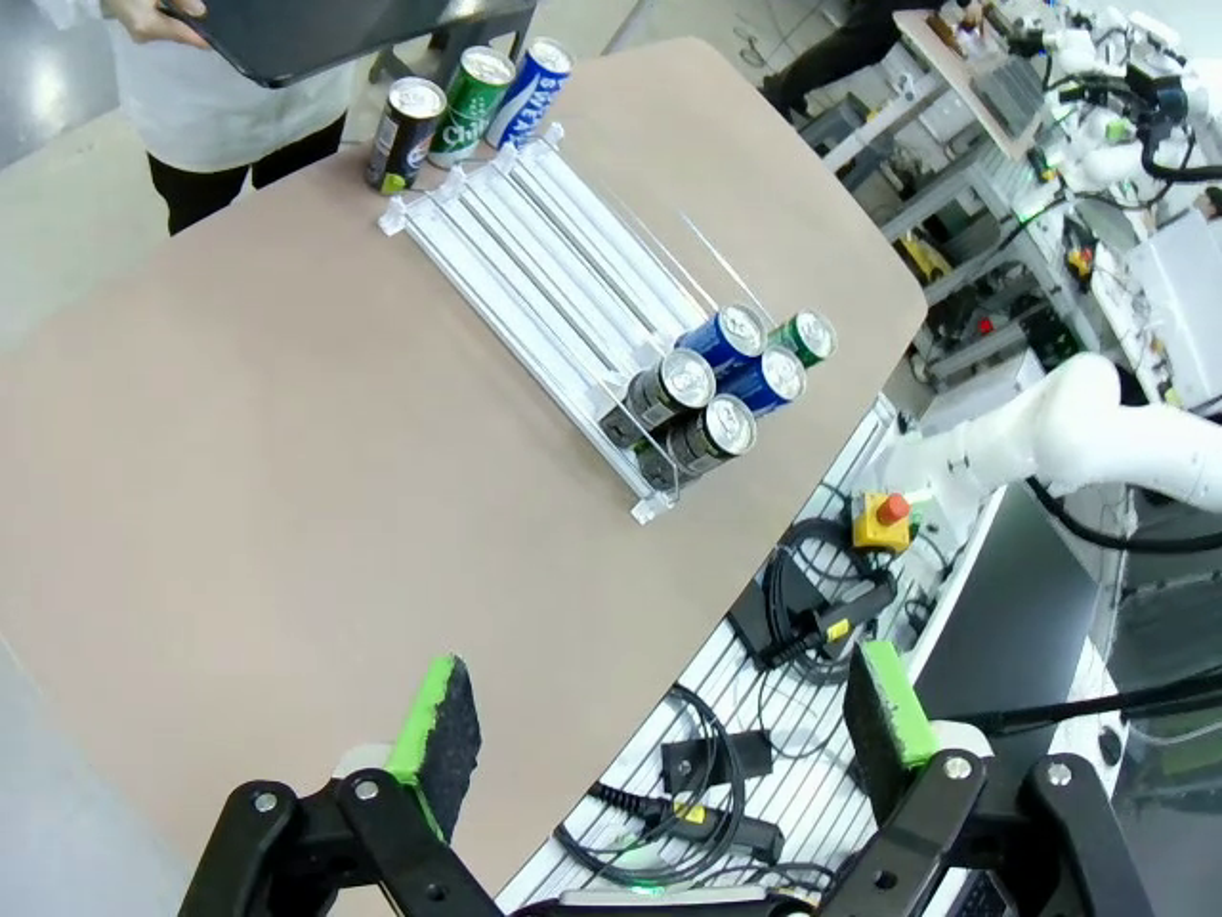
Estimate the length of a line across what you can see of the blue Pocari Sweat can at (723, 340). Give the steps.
Actual size: about 4.8 cm
Edges: (709, 319), (740, 365)
Apparent size = sqrt((740 - 709)^2 + (365 - 319)^2) = 55 px
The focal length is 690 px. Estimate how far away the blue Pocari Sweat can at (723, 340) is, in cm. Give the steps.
Depth = focal length * actual size / apparent size = 690 * 4.8 / 55 = 60.2 cm
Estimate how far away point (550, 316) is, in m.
0.66
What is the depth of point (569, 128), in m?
0.76
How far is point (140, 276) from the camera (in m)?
0.48
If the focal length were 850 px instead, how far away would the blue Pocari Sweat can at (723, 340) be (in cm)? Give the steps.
Depth = focal length * actual size / apparent size = 850 * 4.8 / 55 = 74.2 cm
